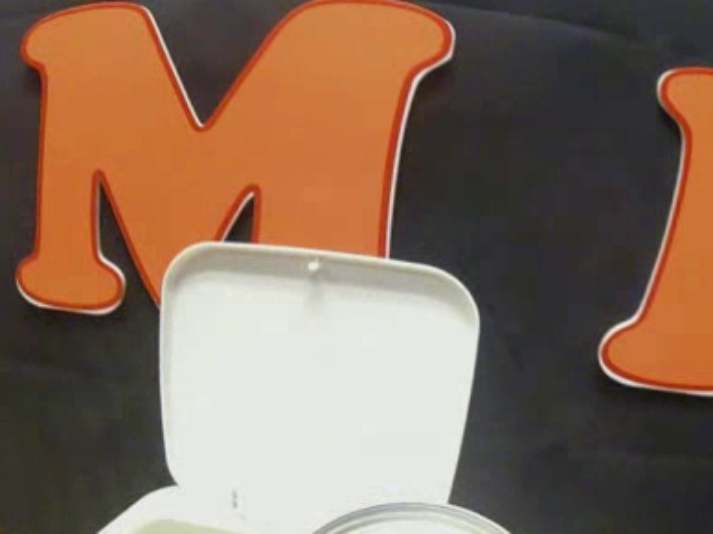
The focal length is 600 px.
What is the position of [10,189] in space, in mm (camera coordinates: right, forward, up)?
(-298, 443, 88)

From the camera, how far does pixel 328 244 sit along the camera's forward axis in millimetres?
419

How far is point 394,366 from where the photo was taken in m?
0.321

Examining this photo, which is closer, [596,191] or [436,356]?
[436,356]

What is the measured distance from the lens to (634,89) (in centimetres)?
37.1

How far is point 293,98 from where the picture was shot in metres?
0.397

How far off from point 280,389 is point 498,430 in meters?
0.213

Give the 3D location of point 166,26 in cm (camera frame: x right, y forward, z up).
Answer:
(-14.5, 39.9, 21.4)

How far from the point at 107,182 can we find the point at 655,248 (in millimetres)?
418

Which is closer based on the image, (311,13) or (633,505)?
(311,13)

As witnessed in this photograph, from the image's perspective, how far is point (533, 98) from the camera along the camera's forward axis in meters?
0.386

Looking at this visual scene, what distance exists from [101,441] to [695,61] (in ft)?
2.039

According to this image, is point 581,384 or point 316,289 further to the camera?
point 581,384

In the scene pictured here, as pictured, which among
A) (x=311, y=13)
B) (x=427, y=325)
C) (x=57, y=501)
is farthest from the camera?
(x=57, y=501)

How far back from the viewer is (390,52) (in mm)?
385

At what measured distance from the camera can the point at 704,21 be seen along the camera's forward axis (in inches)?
13.56

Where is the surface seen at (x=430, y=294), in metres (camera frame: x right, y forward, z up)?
(0.040, 0.311, -0.016)

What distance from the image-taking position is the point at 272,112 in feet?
1.314

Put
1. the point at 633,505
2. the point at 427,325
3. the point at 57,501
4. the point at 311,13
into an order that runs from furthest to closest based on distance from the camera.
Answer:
1. the point at 57,501
2. the point at 633,505
3. the point at 311,13
4. the point at 427,325

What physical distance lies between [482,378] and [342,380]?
159 mm

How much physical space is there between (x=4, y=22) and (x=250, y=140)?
0.284 m

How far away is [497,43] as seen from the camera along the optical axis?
0.381m

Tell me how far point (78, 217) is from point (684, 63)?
18.84 inches
